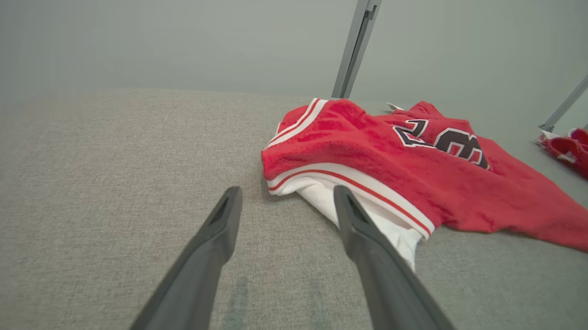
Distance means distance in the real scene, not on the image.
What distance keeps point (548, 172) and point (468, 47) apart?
1.832ft

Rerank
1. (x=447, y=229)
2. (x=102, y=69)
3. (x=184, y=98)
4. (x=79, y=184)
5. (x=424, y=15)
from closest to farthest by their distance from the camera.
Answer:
(x=79, y=184) → (x=447, y=229) → (x=184, y=98) → (x=102, y=69) → (x=424, y=15)

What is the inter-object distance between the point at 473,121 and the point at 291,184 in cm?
44.9

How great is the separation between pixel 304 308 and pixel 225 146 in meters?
0.17

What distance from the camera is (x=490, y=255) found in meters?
0.19

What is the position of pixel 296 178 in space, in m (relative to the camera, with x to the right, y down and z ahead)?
(0.002, 0.011, 0.188)

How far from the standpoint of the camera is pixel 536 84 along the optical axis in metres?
0.83

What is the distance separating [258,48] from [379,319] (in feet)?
2.14

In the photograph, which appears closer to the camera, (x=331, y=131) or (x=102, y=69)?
(x=331, y=131)

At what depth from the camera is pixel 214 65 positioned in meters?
0.61

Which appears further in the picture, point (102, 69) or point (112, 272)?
point (102, 69)

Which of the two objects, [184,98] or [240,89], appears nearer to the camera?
[184,98]

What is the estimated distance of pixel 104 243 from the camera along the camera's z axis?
0.490 ft

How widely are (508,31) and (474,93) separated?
20.4cm

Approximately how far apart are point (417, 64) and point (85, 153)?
2.722ft

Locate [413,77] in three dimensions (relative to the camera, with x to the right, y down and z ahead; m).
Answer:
(0.385, -0.281, 0.749)

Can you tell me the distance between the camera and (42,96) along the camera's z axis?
308 mm

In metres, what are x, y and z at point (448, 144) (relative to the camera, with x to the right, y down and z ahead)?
(0.153, -0.021, 0.228)

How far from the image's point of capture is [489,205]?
0.707 feet

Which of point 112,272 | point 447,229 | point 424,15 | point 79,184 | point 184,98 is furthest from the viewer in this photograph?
point 424,15

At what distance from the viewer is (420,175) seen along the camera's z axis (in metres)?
0.21

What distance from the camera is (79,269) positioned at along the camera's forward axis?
13.5cm

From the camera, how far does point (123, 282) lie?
134 mm
